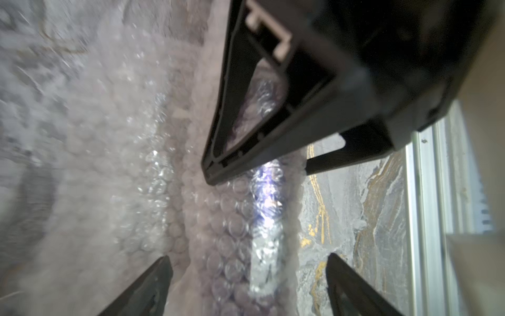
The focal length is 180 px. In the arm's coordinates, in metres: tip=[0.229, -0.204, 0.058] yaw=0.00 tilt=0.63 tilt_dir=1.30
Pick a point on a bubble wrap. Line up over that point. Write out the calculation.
Bubble wrap: at (116, 221)
Spot straight below the gripper: (248, 261)
Offset right in the picture ≈ -0.084 m
Offset up in the picture ≈ 0.016 m
Picture right, in the arm's axes = (cos(yaw), sin(yaw)) = (cos(0.00), sin(0.00)) = (1.000, 0.000)
Picture up, in the arm's axes = (-sin(yaw), cos(yaw)) = (0.000, 1.000)
Move = offset right × picture right + offset up × picture up = -0.084 × (1.000, 0.000) + 0.016 × (0.000, 1.000) = (-0.084, 0.016) m
Target = tip + move = (0.229, -0.204) + (-0.084, 0.016) = (0.145, -0.188) m
Distance to move = √((-0.084)² + 0.016²) = 0.086 m
Lined up to begin with (within 0.02 m)? 0.086 ≥ 0.02, so no
